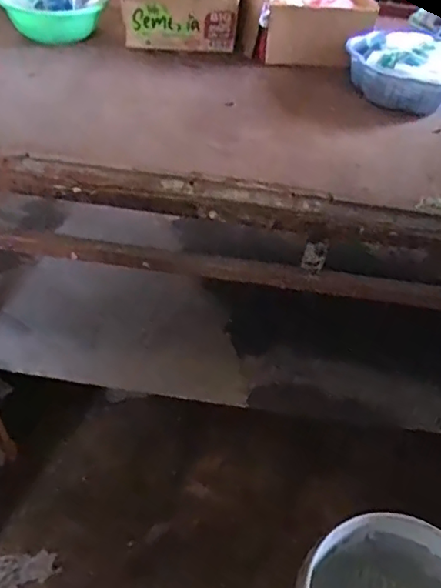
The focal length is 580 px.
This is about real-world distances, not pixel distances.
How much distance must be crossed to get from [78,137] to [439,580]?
39.59 inches

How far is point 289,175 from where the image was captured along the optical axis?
107.3cm

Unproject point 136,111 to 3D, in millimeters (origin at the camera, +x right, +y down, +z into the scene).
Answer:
(-167, -362, 1167)

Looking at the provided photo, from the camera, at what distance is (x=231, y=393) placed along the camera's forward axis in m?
1.279

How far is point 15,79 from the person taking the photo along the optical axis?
3.799 feet

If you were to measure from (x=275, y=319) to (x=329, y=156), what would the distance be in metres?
0.356

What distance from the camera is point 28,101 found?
3.681 ft

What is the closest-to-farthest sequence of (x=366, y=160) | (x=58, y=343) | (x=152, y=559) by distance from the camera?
1. (x=366, y=160)
2. (x=152, y=559)
3. (x=58, y=343)

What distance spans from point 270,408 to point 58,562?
56.0 cm

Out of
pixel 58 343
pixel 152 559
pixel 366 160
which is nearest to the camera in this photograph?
pixel 366 160

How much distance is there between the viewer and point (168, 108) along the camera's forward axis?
1197 mm

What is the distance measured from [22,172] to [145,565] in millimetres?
832

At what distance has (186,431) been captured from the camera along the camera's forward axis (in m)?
1.312

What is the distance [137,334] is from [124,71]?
0.587 meters

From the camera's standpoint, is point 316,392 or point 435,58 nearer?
point 435,58

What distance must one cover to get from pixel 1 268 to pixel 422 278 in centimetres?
91.6

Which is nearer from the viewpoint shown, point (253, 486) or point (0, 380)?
point (253, 486)

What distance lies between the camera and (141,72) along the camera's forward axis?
4.241 ft

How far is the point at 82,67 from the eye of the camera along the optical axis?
4.149ft

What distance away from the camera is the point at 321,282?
989 millimetres

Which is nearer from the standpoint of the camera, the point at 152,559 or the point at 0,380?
the point at 152,559

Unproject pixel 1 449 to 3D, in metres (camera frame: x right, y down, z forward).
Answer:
(-0.507, 0.361, 1.343)

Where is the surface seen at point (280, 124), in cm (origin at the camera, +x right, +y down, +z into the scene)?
(11.9, -33.7, 116.4)
